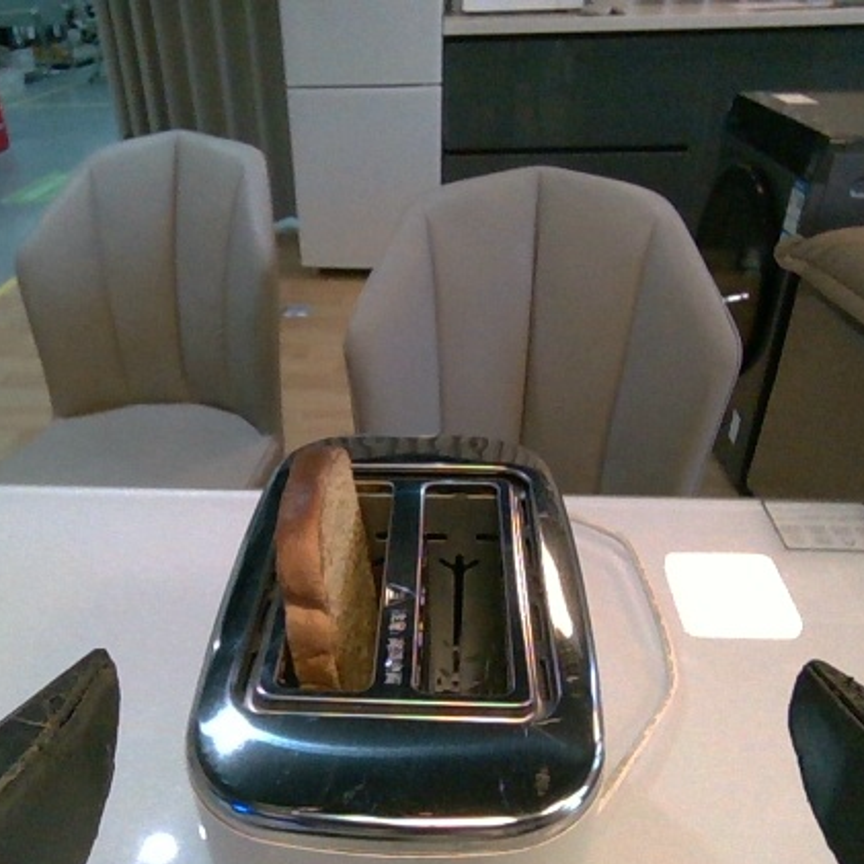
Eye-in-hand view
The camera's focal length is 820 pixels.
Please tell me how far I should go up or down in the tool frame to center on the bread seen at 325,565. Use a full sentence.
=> The TCP, moving up or down in the tool frame to center on the bread seen at 325,565, needs to go 0.120 m down.
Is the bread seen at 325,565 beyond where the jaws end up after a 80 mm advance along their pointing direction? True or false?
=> True
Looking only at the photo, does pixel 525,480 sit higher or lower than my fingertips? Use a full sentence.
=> Pixel 525,480 is higher in the photo.
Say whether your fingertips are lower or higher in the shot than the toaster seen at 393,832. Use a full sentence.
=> In the shot, the fingertips appear higher than the toaster seen at 393,832.
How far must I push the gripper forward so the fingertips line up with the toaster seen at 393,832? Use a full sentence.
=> The approach depth from the fingertips to the toaster seen at 393,832 is about 0.100 m.
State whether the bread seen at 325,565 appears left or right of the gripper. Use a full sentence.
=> To line up with the bread seen at 325,565, the gripper must shift left.
